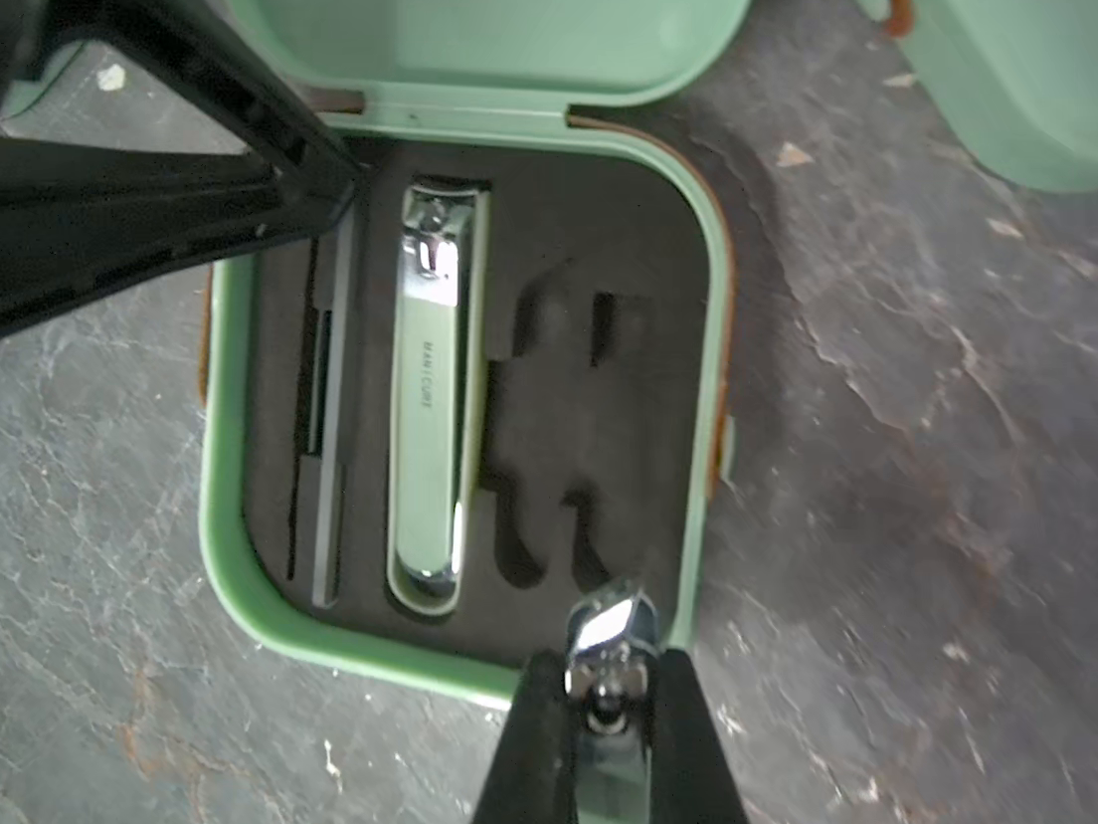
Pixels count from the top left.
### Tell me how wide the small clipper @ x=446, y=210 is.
Around 0.019 metres, I'd say.

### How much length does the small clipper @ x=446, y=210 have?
Roughly 0.088 metres.

